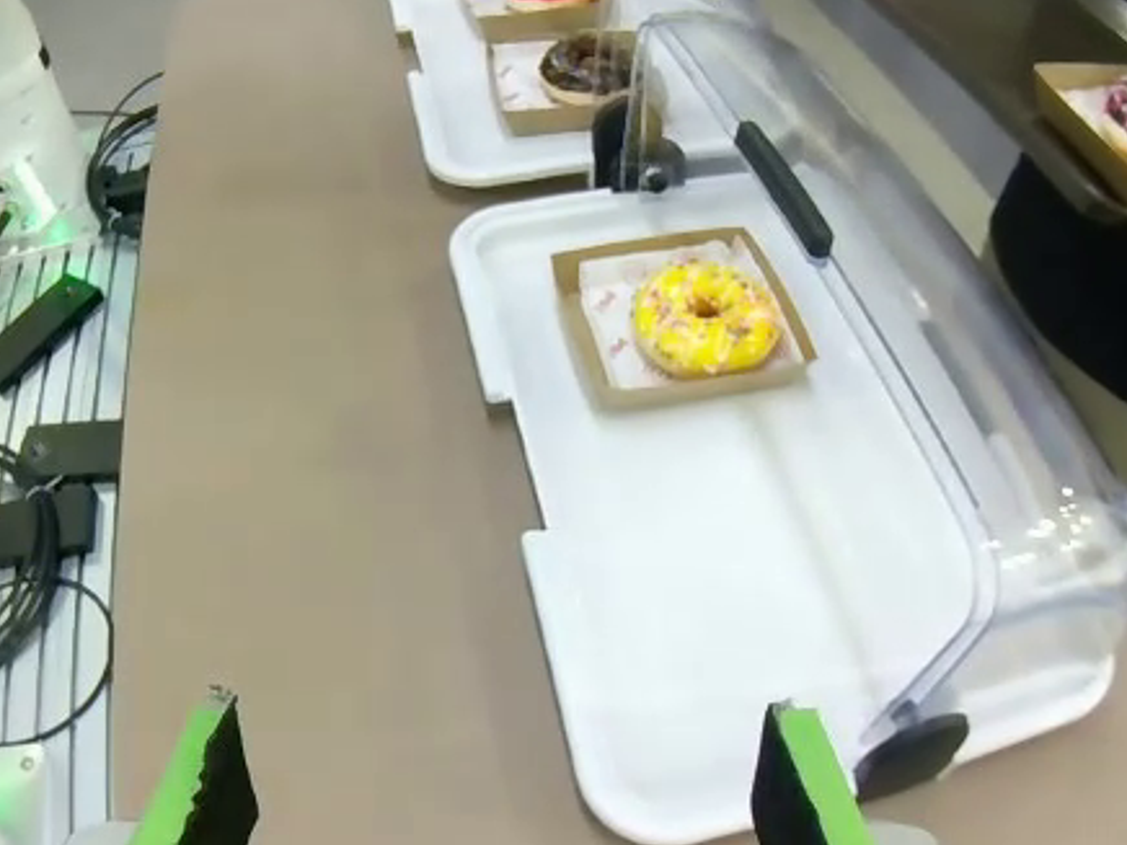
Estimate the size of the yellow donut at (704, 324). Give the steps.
Actual size ≈ 9.3 cm
Opposite edges: (634, 319), (779, 319)
Apparent size = 779 − 634 = 145 px
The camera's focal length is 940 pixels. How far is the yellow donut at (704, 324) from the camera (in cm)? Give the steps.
Depth = focal length × actual size / apparent size = 940 × 9.3 / 145 = 60.3 cm
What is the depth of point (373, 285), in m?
0.67
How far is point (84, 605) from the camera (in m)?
0.70
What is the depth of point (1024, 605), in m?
0.30
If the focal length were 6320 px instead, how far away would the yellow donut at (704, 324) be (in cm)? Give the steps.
Depth = focal length × actual size / apparent size = 6320 × 9.3 / 145 = 405.4 cm
